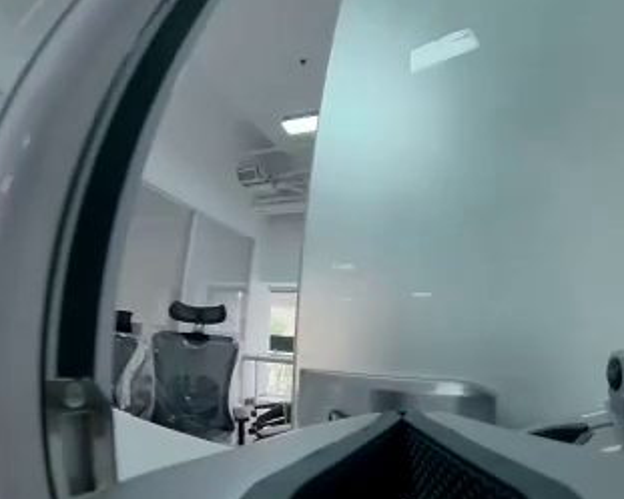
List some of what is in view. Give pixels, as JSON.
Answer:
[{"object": "glass door", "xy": [600, 157]}]

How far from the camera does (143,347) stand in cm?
236.3

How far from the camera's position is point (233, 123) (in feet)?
13.95

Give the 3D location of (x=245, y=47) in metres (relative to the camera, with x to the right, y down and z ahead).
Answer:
(-0.790, -2.115, 3.004)

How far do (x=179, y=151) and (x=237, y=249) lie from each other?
1.53 metres

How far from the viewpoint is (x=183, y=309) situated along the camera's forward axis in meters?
1.94

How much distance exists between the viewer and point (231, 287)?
4.30 m

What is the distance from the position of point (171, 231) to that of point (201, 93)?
1756 mm

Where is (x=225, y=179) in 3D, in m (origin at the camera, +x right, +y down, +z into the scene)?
(-1.198, -0.956, 4.263)

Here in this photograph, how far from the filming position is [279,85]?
348.0 cm

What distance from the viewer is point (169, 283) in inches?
135.96

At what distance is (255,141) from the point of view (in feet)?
14.86

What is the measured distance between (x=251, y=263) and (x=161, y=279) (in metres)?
1.50

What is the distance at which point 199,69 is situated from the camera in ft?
11.01

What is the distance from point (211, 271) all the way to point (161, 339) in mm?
2228
